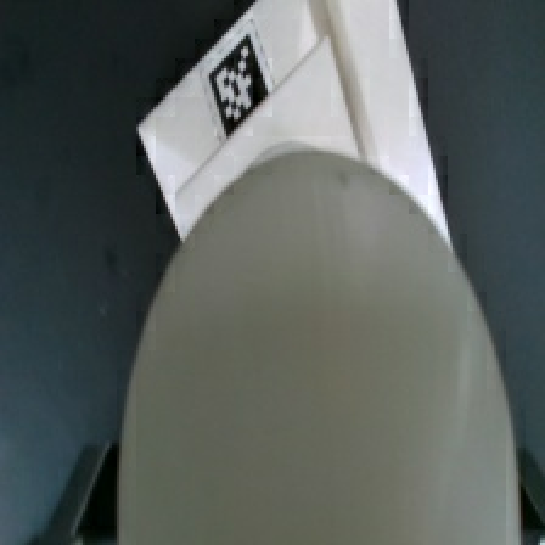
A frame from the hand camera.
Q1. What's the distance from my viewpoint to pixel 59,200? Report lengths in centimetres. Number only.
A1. 17.9

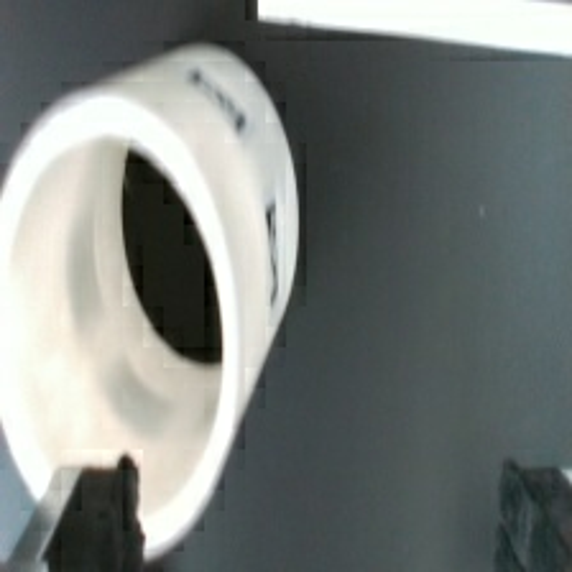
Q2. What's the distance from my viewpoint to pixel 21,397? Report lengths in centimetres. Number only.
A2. 10.6

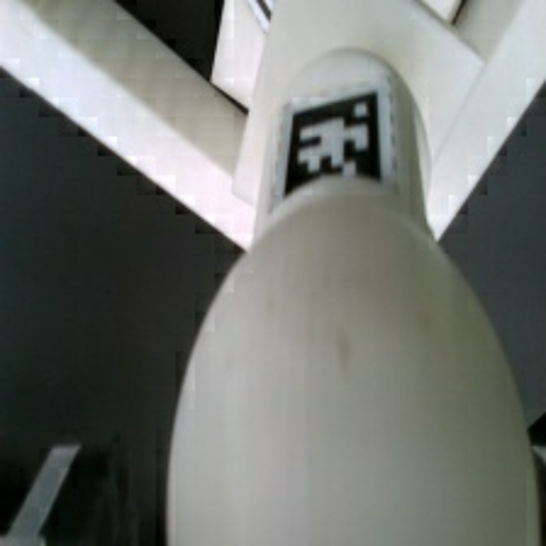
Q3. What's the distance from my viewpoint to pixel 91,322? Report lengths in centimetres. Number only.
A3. 26.9

